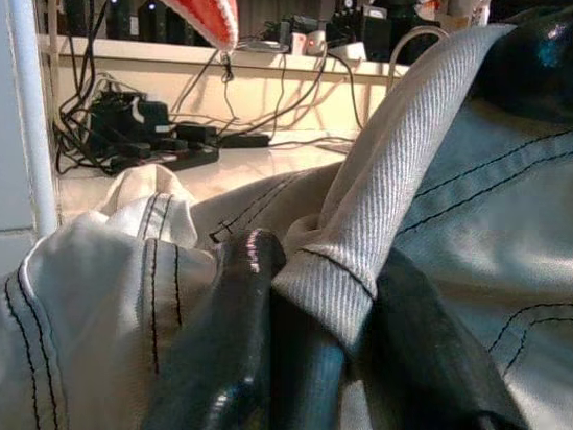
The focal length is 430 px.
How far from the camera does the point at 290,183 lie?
14.5 centimetres

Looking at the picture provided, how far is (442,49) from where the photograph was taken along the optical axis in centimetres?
10.3

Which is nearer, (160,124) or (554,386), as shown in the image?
(554,386)

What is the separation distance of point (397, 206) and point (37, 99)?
8.93 inches

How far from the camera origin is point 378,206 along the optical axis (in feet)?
0.250

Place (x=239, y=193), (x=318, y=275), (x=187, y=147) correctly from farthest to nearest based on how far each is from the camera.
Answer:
(x=187, y=147) > (x=239, y=193) > (x=318, y=275)

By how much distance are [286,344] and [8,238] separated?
9.35 inches

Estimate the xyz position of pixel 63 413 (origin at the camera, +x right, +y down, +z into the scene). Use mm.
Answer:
(-54, 48, 101)

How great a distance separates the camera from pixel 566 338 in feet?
0.356

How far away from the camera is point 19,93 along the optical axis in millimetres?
223

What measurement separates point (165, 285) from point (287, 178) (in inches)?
2.47

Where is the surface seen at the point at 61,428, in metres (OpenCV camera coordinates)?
(-0.054, 0.051, 0.100)

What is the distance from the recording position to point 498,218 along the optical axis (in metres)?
0.107

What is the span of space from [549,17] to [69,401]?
14.6 centimetres

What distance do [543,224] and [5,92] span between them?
25.0 cm

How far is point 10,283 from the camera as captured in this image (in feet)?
0.393

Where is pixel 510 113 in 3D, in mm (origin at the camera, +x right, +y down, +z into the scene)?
(57, -26, 109)

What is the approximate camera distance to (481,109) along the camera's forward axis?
0.110 metres

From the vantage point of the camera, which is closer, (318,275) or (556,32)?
(318,275)

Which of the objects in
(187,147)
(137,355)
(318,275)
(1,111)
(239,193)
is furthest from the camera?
(187,147)

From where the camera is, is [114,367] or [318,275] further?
[114,367]

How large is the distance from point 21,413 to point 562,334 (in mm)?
137

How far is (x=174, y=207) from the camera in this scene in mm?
182
